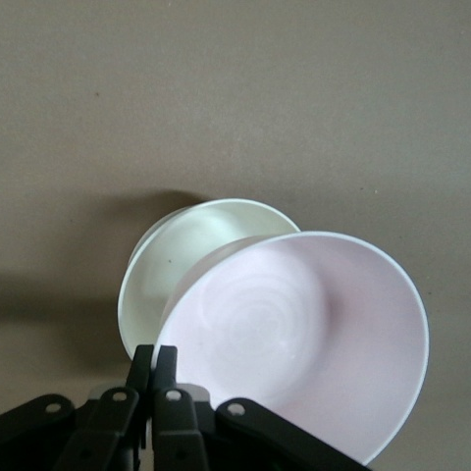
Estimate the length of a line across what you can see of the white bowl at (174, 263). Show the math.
Physical size ≈ 10.3 cm
Opposite edges: (118, 312), (258, 203)
Size in the image = √((258 - 118)² + (312 - 203)²) = 177 px
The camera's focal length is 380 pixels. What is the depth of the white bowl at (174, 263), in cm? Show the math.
Distance from the camera = focal length × physical size / size in the image = 380 × 10.3 / 177 = 22.1 cm
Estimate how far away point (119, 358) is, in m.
0.24
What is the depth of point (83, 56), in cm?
19.7
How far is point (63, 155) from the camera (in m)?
0.21
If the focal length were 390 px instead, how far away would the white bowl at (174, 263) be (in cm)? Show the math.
Distance from the camera = focal length × physical size / size in the image = 390 × 10.3 / 177 = 22.7 cm
